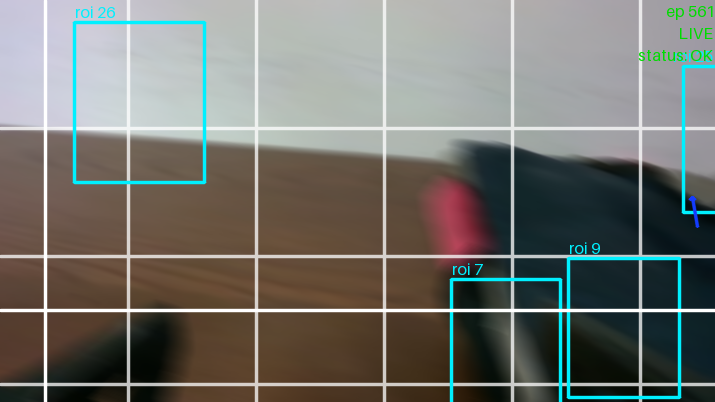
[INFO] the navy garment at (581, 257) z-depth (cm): 33.4
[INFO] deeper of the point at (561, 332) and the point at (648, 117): point at (648, 117)
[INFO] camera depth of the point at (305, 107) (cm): 57.4
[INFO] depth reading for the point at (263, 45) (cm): 53.4
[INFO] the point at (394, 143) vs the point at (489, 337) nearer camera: point at (489, 337)
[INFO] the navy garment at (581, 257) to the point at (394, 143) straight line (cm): 32.6
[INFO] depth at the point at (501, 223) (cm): 35.9
